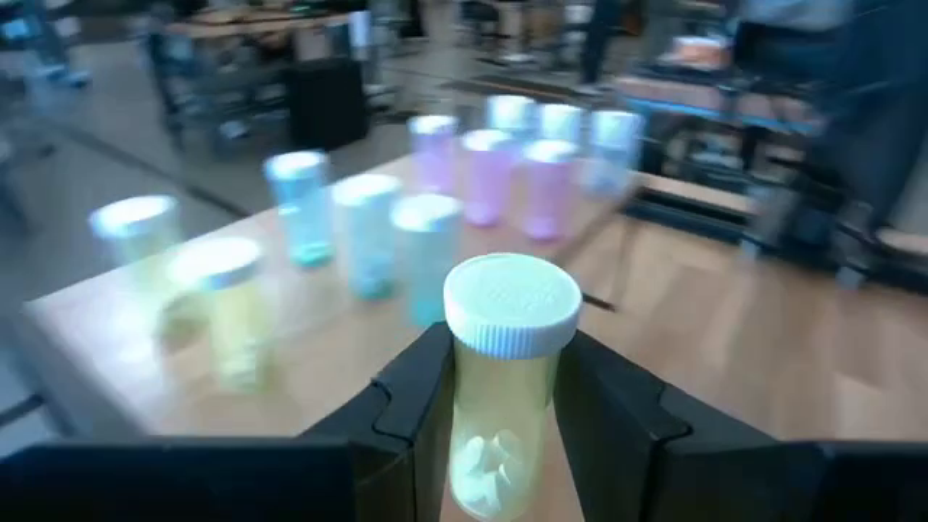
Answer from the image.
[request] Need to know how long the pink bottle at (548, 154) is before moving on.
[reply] 6.4 centimetres
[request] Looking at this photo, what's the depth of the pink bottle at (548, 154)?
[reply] 28.0 centimetres
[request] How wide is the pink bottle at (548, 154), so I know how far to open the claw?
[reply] 2.7 centimetres
